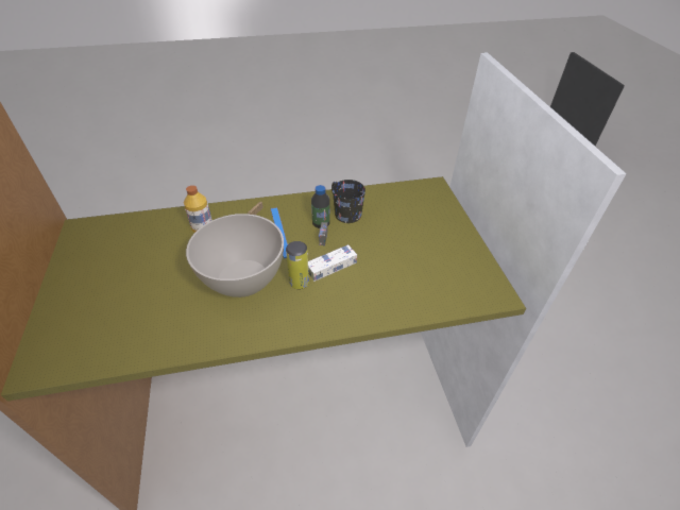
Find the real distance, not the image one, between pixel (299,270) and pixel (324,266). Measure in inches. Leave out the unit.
3.7
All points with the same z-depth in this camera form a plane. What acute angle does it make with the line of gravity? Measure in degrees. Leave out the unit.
45
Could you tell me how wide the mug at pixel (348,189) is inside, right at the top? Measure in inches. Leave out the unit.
3.8
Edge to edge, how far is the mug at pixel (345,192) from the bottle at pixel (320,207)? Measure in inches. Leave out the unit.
0.7
